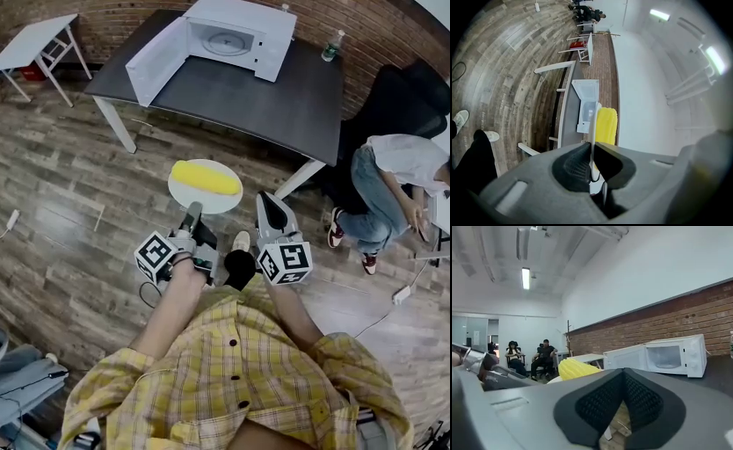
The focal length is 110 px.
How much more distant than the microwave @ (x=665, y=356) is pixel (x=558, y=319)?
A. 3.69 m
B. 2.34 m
A. 3.69 m
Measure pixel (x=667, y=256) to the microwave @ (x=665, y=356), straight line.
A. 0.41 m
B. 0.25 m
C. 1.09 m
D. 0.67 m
C. 1.09 m
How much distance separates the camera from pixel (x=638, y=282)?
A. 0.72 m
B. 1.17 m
B. 1.17 m
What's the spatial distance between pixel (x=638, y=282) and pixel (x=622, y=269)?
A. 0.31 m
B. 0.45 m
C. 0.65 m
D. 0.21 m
B. 0.45 m
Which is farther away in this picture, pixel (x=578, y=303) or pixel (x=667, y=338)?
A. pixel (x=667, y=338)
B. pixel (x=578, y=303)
B. pixel (x=578, y=303)
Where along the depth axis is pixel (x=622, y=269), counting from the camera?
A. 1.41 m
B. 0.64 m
A. 1.41 m
